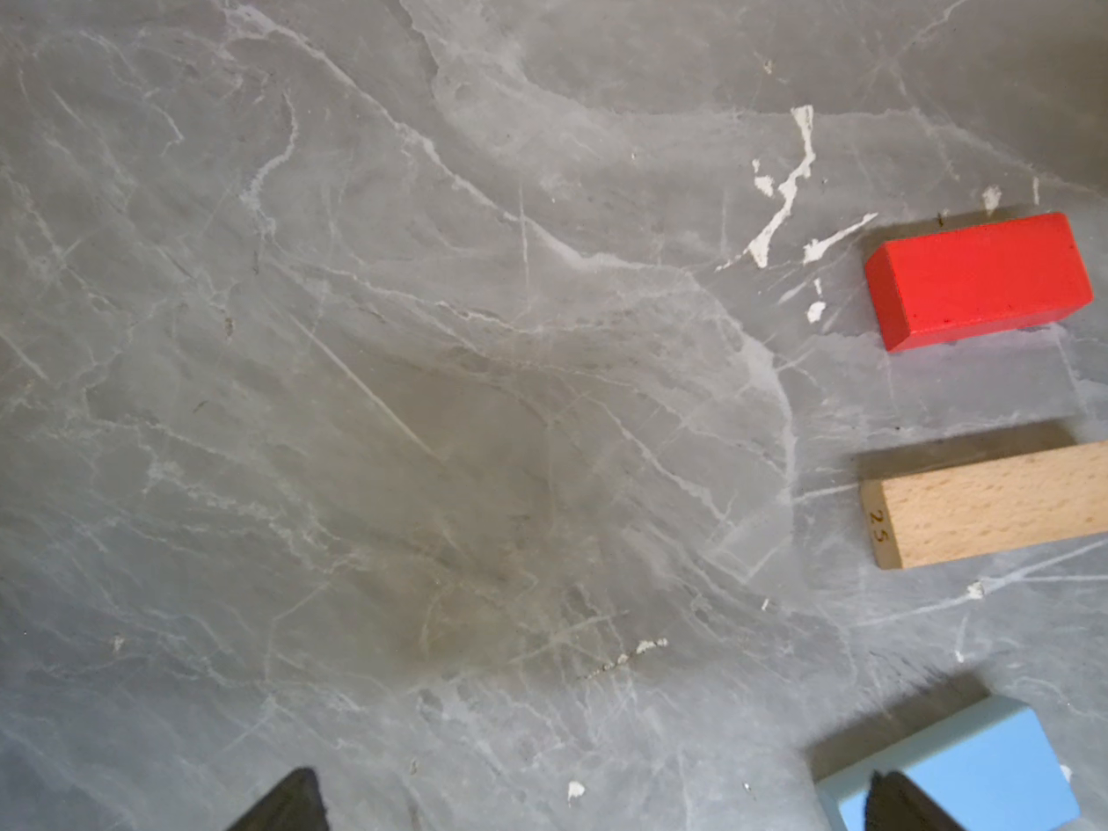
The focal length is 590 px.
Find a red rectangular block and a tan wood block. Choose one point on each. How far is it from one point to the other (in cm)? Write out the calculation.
Red rectangular block: pixel (995, 276), depth ≈ 18.0 cm
Tan wood block: pixel (1007, 503), depth ≈ 16.8 cm
Gap across the image ≈ 6.5 cm
Depth gap = 18.0 - 16.8 = 1.2 cm
Distance = sqrt(gap across the image^2 + depth gap^2) = sqrt(6.5^2 + 1.2^2) = 6.6 cm
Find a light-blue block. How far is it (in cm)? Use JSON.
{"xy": [983, 760], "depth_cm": 15.5}
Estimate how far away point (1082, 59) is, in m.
0.21
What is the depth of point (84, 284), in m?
0.19
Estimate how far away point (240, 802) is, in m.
0.16
